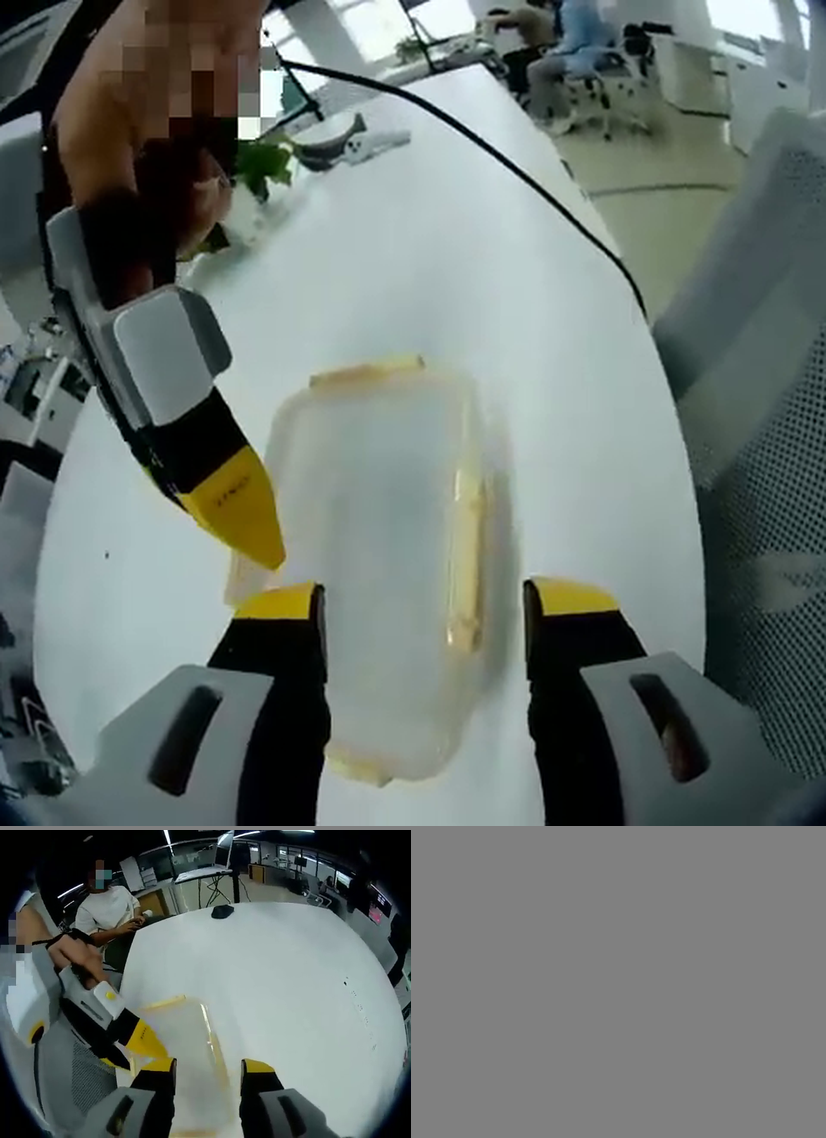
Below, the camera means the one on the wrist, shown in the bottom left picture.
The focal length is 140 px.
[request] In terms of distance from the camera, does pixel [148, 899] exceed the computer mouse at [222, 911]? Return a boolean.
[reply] true
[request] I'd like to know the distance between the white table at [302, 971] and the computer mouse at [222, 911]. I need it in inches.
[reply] 12.8 in
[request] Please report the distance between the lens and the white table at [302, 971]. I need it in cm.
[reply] 26.0 cm
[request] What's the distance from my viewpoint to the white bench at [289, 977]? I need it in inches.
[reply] 10.1 in
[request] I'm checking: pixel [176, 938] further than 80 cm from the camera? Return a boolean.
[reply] false
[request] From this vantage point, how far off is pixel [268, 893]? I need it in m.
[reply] 2.152 m
